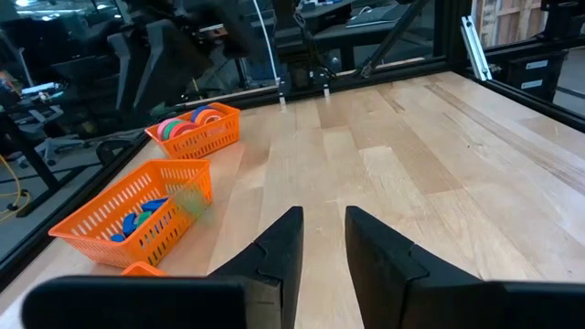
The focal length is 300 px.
How far into the scene is pixel <38, 212>, counting from the camera? No need to be exact.
Answer:
224 cm
What is the depth value of pixel <112, 137>? No need to be exact.
Answer:
331 cm
Range to pixel <564, 286>? No need to be exact.
Answer:
3 cm
So which is further, pixel <256, 45> or pixel <216, 106>?
Answer:
pixel <216, 106>
Is the separation between pixel <495, 106> and the camera under 31 cm? Reply YES or NO.
Answer:
NO
Estimate the true distance between pixel <216, 106> and pixel <38, 212>. No need to be exact.
Answer:
248 cm
please estimate depth for pixel <15, 132>
No need to be exact.
Answer:
229 cm
